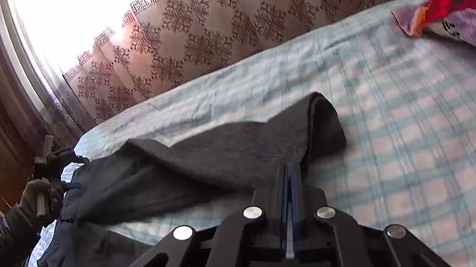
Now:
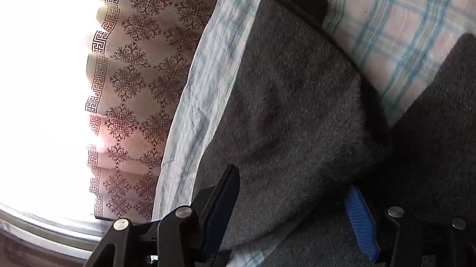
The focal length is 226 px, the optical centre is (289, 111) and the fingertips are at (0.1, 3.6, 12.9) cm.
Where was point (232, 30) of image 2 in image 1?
[280, 84]
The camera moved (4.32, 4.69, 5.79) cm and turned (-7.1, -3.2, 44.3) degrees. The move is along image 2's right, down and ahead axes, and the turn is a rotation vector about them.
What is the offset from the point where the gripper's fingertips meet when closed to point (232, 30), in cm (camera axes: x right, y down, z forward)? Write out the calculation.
Same point in image 1: (280, 84)
Lens distortion: too large to triangulate
Depth by eye ≈ 30.6 cm
Right of the camera ≈ -8.3 cm
Down from the camera ≈ -11.8 cm
Offset = (right, down, depth) - fingertips = (-8.3, -11.8, 30.6) - (0.1, 3.6, 12.9) = (-8.4, -15.4, 17.7) cm
If I closed now, would that point be between the fingertips? no
